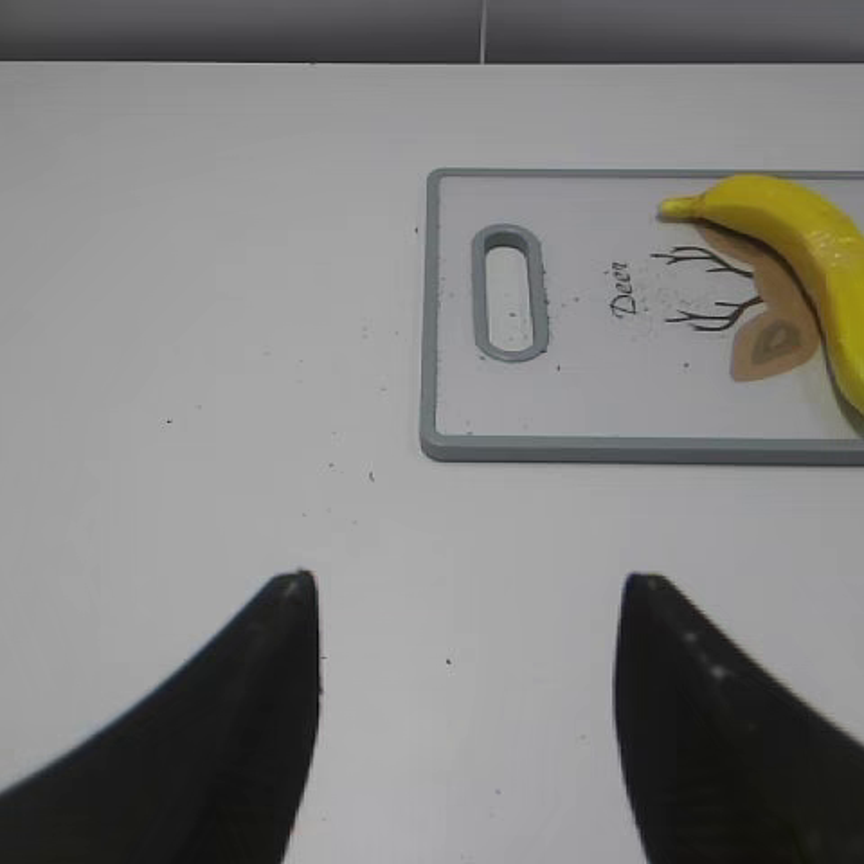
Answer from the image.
Estimate how far the banana sits to the left or right of the gripper tips. Measure in cm. Answer in a sentence.
Answer:
To line the gripper up with the banana, it needs to move 20 centimetres to the right.
Along the approach direction, how far is the banana past the fingertips? Measure in cm. Answer in a sentence.
Answer:
The along-axis distance from the fingertips to the banana works out to 35 centimetres.
